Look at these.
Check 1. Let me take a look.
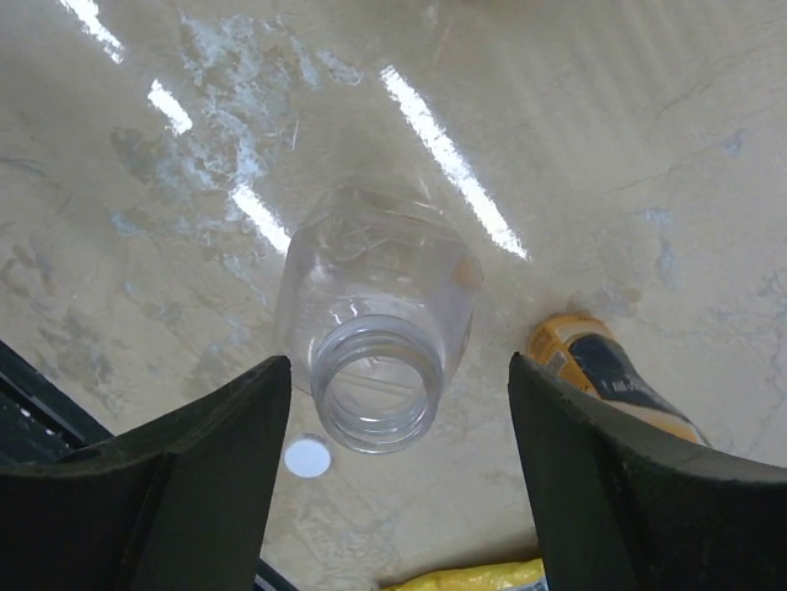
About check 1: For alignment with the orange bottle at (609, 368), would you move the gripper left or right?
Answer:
right
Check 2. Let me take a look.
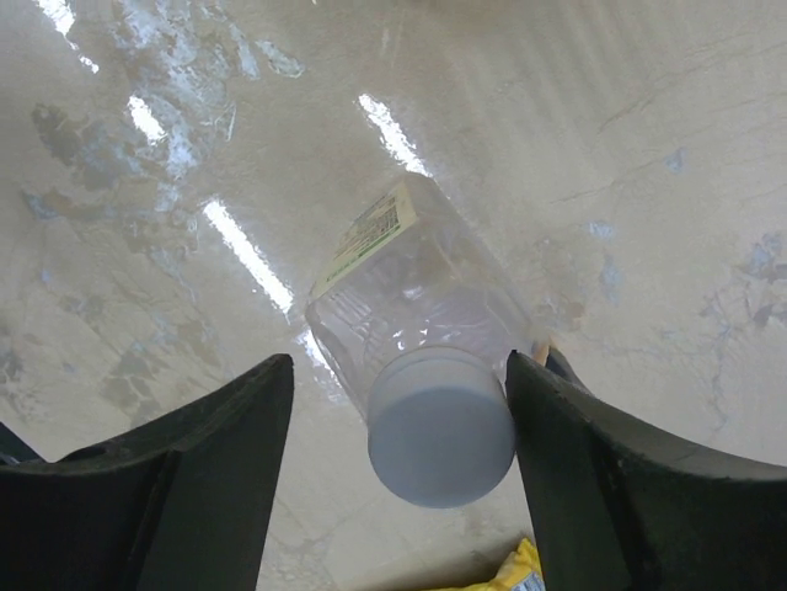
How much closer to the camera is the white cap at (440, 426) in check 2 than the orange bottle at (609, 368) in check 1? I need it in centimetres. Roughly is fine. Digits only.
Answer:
17
